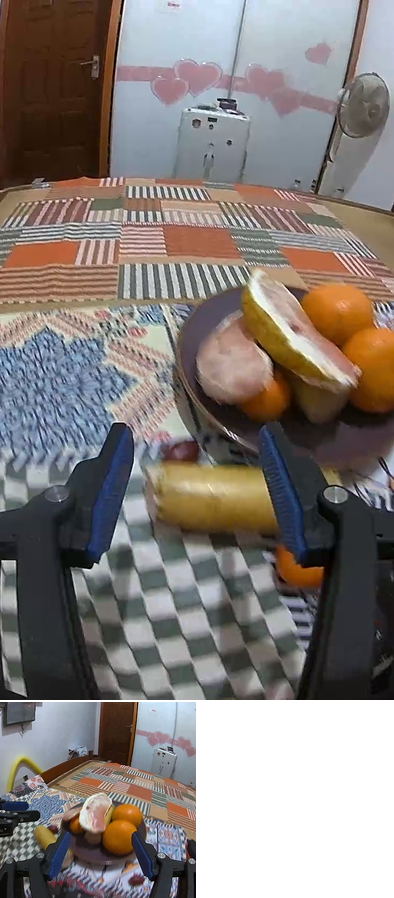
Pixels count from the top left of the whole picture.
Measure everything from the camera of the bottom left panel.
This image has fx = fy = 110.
the peeled pomelo wedge @ (95, 813) real width	68 millimeters
